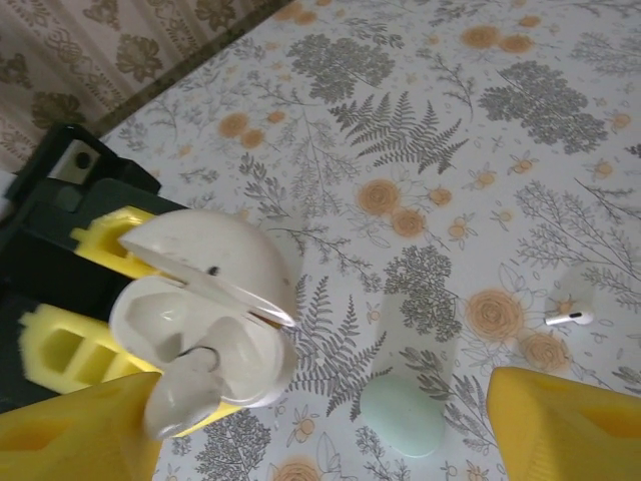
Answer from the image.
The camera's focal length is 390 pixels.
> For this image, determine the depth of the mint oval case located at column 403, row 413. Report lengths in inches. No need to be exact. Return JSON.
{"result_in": 10}
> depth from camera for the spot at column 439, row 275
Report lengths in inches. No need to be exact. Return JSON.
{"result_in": 13}
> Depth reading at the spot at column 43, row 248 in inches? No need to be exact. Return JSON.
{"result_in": 5}
